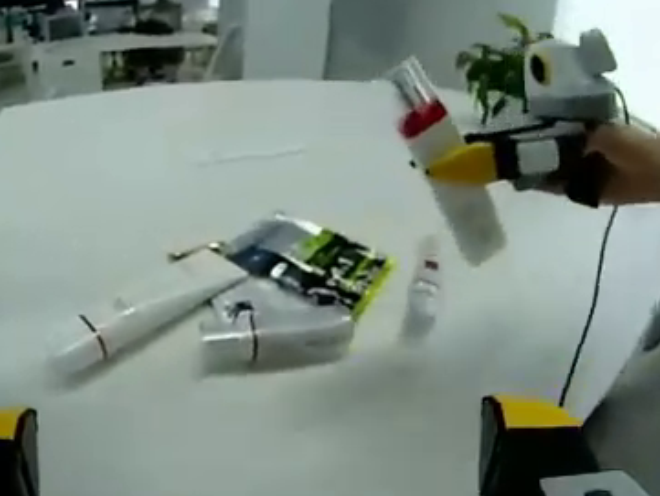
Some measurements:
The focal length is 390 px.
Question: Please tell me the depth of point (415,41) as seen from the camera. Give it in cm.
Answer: 287.3cm

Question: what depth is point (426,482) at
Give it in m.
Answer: 0.230m

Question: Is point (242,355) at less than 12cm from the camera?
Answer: No

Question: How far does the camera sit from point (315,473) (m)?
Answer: 0.227m

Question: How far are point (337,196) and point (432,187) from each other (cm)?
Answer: 28.0cm

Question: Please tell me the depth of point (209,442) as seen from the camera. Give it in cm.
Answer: 22.9cm

